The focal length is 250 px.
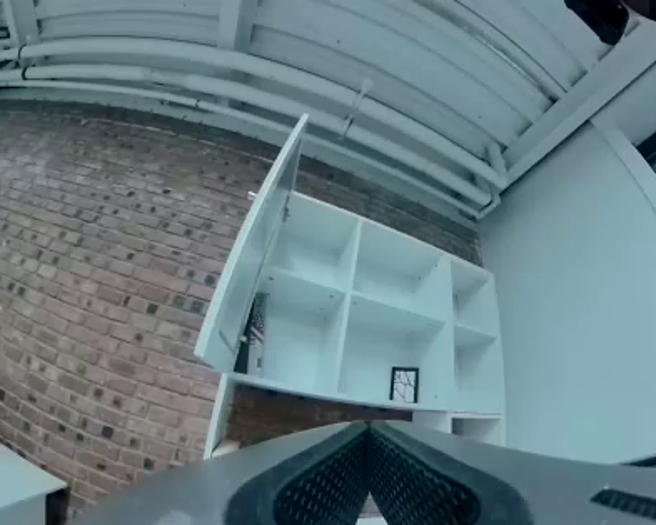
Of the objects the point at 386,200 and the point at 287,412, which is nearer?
the point at 287,412

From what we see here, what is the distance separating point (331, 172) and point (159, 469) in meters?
1.594

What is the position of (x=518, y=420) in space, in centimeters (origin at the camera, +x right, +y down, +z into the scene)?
(91.4, 75.6, 85.9)

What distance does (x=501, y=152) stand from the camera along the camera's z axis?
1.458m

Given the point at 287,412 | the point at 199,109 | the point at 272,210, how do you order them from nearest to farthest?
the point at 272,210
the point at 287,412
the point at 199,109

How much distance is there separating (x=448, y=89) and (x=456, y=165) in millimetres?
492

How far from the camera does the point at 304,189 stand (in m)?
1.351

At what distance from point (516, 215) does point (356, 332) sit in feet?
4.349

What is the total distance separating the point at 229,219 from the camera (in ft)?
3.686

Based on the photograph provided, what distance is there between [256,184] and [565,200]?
1672 mm

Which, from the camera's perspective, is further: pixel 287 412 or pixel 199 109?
pixel 199 109

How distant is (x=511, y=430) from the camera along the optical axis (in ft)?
2.845

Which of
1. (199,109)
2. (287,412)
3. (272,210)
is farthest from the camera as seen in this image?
(199,109)

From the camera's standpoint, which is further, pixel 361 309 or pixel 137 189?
pixel 137 189

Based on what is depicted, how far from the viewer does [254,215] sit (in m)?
0.450

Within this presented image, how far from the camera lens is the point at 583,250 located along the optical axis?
86.7 centimetres

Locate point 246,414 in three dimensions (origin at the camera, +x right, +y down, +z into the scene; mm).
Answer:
(-295, 510, 759)

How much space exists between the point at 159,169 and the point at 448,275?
1.431m

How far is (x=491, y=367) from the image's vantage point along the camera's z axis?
2.780 ft

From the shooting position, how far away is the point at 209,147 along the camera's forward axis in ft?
4.281

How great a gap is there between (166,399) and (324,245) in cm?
83.1

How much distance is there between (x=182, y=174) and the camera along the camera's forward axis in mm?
1167

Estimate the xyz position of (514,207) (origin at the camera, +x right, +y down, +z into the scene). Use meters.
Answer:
(1.222, -0.407, 1.409)
